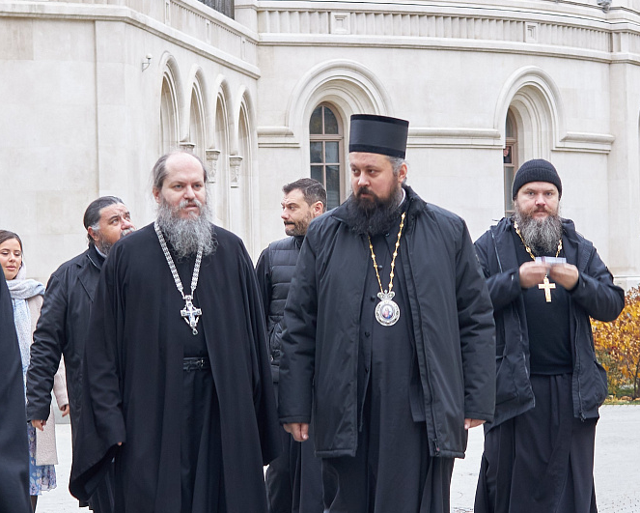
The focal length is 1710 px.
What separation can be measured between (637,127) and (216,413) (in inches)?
1308

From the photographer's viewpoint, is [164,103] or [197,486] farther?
[164,103]

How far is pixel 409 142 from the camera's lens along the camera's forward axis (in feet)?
110

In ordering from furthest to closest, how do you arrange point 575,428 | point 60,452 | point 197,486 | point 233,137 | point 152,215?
point 233,137 → point 152,215 → point 60,452 → point 575,428 → point 197,486

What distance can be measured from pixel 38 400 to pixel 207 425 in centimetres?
229

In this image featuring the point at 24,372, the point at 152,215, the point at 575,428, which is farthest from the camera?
the point at 152,215

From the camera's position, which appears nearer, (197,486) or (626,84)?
(197,486)

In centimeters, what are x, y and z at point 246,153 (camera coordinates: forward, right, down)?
(3123, -134, -188)

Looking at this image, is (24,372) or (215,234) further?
(24,372)

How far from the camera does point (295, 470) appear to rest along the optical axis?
30.8ft

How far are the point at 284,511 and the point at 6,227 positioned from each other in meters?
12.5

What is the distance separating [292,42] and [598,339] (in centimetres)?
1207

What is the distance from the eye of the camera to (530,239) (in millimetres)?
9011

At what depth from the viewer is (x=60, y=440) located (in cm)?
1868

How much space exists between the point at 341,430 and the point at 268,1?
26344 mm

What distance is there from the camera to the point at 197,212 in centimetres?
718

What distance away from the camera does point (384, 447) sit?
7037 millimetres

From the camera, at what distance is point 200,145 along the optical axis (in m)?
27.0

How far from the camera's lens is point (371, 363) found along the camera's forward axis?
719 centimetres

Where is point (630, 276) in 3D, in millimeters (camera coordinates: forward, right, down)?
(38468, 6947, 458)

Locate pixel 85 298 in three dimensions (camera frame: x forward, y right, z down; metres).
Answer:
(9.26, -1.28, 0.23)

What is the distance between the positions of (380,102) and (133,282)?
26.8m

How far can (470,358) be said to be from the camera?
7.33 meters
